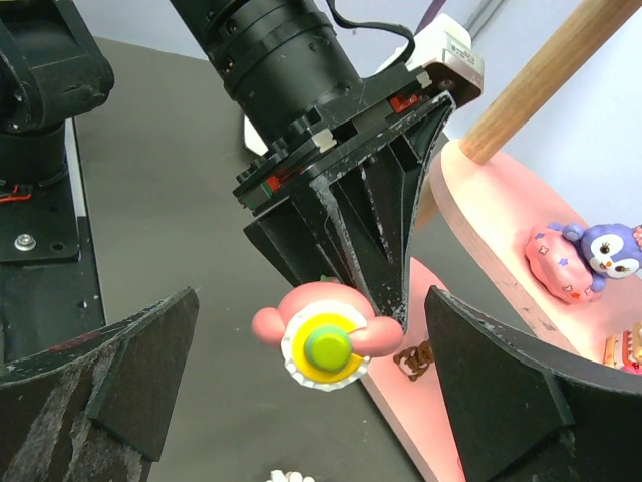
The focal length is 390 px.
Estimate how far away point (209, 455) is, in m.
0.281
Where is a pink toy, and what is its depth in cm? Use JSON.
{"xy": [558, 266], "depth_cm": 23.4}
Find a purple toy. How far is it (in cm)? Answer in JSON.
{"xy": [609, 248], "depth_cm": 22.2}
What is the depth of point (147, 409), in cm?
10.4
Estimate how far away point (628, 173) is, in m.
0.636
